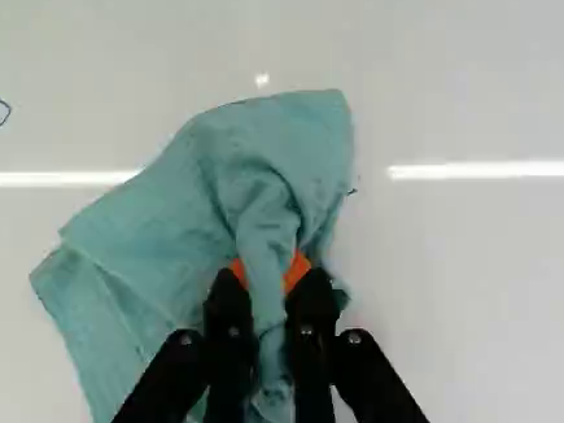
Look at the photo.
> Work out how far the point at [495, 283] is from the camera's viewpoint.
about 20.8 cm
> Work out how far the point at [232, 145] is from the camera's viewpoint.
about 18.0 cm
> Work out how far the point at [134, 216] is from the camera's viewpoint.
about 19.6 cm
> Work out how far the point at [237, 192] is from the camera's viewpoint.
about 17.2 cm
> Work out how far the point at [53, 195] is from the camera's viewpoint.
about 21.9 cm
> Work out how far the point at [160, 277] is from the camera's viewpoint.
about 18.2 cm
